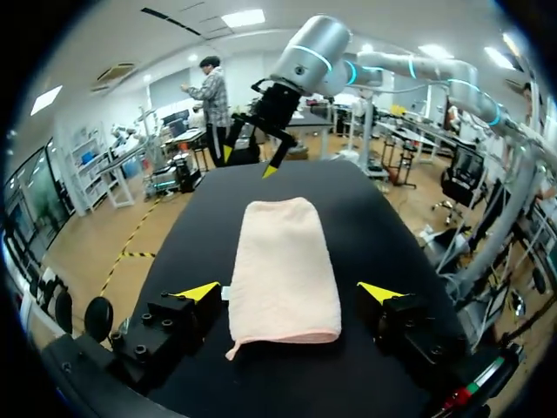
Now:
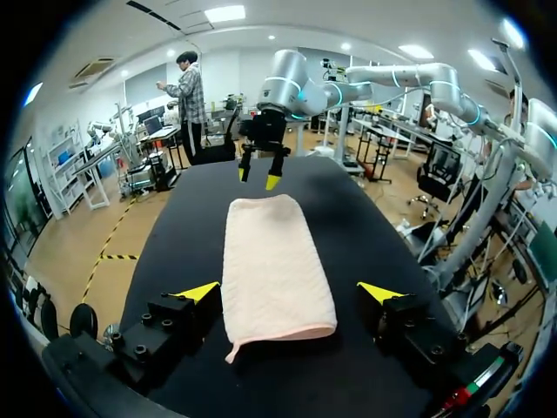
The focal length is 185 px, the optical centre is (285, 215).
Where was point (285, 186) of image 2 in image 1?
[302, 189]
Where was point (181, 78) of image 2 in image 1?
[204, 82]
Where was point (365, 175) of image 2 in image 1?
[390, 179]
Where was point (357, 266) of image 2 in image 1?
[367, 269]
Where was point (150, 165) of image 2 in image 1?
[175, 167]
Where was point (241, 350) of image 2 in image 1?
[242, 348]
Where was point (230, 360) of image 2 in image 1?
[230, 357]
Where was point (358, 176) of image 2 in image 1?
[382, 180]
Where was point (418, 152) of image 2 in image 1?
[442, 156]
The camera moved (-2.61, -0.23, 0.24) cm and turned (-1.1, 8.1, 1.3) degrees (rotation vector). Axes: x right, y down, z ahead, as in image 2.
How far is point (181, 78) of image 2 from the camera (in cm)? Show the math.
In image 1: (204, 82)
Lens distortion: too large to triangulate
Depth by eye ≈ 133.4 cm
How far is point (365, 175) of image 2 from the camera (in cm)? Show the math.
In image 1: (390, 179)
Lens distortion: too large to triangulate
Depth by eye ≈ 232.0 cm
